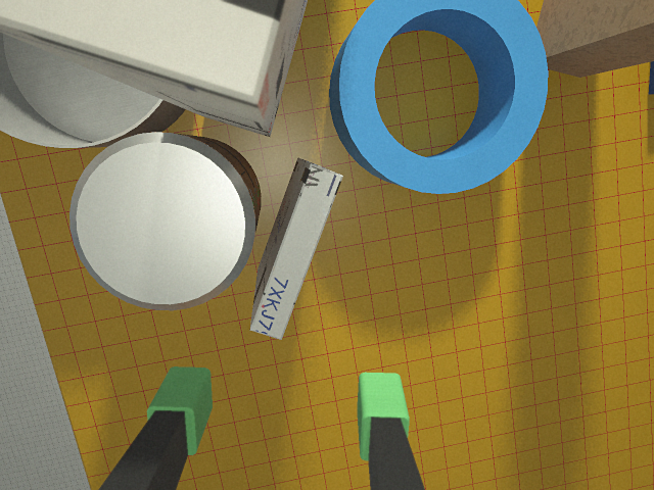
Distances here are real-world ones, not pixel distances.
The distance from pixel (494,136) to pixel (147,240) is 19 cm.
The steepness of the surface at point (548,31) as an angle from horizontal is 90 deg.
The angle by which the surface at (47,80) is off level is 0 deg.
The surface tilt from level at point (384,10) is 0 deg.
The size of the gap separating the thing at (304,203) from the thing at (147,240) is 1 cm.
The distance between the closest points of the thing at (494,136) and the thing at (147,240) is 6 cm.
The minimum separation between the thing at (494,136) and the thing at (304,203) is 2 cm.
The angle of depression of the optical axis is 77 deg.
